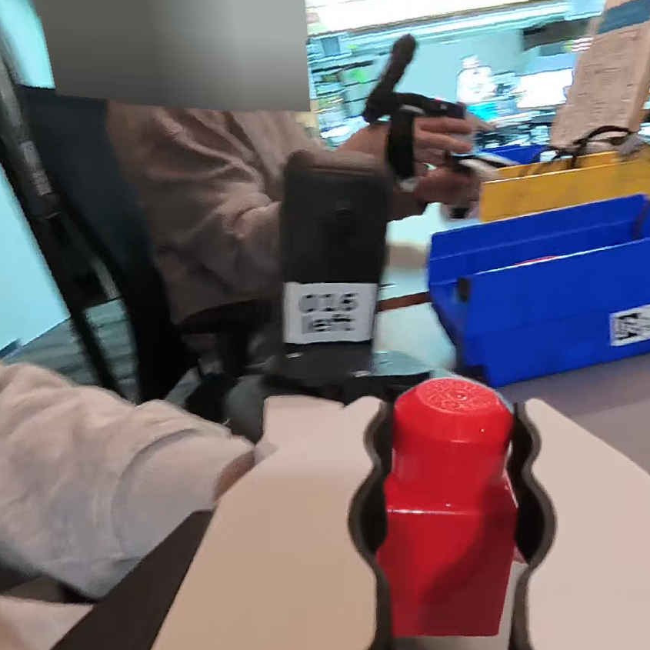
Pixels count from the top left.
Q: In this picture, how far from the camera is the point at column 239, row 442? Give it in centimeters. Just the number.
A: 33.8
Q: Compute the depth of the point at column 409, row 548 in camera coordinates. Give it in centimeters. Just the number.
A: 12.7
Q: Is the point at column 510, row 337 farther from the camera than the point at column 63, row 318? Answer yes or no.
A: no
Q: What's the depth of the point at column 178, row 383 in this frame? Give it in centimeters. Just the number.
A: 137.3
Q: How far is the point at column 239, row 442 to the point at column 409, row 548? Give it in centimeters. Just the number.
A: 22.0
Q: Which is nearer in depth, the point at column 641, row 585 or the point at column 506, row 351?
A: point at column 641, row 585
